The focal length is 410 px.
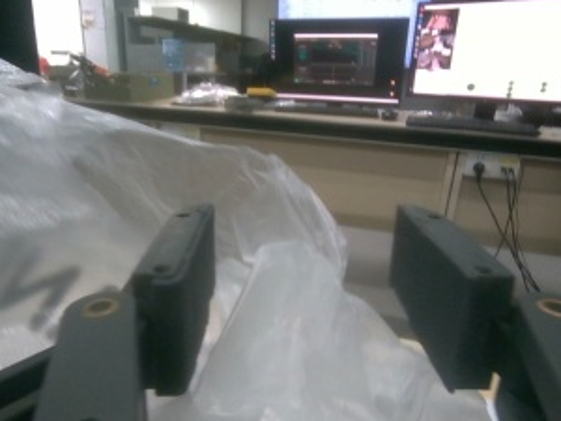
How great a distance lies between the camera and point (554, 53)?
4.577ft

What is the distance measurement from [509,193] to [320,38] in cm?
98.8

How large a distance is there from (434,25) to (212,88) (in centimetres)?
100.3

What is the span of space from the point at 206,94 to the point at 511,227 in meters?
1.328

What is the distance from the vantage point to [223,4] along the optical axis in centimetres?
432.9

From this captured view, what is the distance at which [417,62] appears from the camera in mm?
1636

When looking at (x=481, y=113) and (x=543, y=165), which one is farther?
(x=481, y=113)

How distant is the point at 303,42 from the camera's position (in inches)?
70.52

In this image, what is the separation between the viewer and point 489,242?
4.892 feet

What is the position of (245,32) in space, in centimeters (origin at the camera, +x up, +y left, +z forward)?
(195.5, 38.2, 444.5)

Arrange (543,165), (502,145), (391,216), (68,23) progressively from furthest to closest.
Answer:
1. (68,23)
2. (391,216)
3. (543,165)
4. (502,145)

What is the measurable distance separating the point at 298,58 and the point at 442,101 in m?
0.646

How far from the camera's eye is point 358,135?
103.0 cm

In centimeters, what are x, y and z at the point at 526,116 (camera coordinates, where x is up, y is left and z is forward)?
(35.8, -94.1, 157.3)

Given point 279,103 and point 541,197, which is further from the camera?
point 279,103

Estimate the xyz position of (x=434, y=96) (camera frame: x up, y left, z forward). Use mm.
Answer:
(458, -619, 1644)

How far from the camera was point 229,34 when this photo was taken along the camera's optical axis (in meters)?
4.327

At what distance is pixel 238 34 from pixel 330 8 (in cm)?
99.5

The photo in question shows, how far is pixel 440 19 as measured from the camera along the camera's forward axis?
1.551m

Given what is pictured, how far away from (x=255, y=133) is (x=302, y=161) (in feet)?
0.697

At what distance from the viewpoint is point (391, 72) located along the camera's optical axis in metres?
1.735

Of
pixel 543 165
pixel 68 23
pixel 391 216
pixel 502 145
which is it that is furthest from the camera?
pixel 68 23

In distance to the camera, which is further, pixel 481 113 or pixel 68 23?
pixel 68 23
